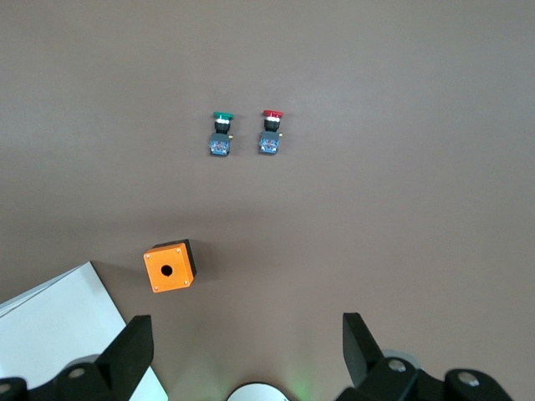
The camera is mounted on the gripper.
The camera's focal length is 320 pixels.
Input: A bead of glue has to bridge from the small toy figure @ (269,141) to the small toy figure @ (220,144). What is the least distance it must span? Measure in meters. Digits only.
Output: 0.051
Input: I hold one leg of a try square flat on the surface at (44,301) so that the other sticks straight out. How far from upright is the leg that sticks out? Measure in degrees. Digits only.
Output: 87
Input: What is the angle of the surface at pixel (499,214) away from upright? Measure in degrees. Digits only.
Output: 90
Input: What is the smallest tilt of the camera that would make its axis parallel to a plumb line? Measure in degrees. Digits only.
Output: 9
